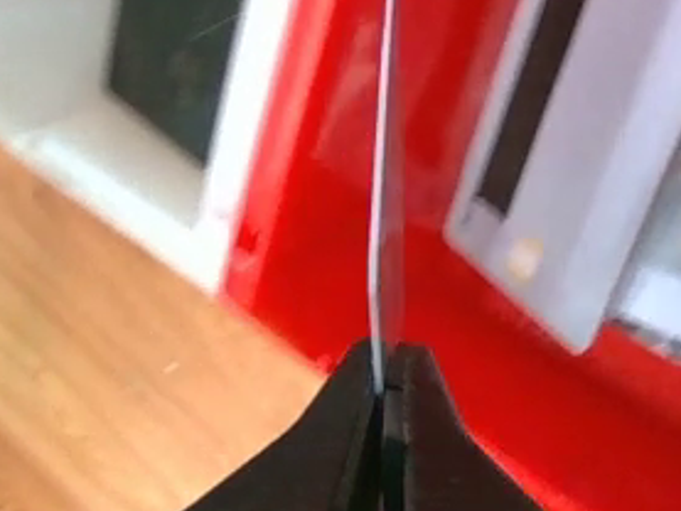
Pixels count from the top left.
3D distance between the point at (271, 128) and the point at (313, 38): 2.1 cm
the point at (495, 264) depth (from camera): 26.0 cm
the point at (642, 163) depth from viewpoint: 22.3 cm
the point at (30, 286) depth (from camera): 41.5 cm
camera proximity the point at (313, 38) vs the point at (8, 6): the point at (313, 38)
sensor-to-point at (271, 128) distance: 21.1 cm
depth at the point at (618, 6): 22.1 cm
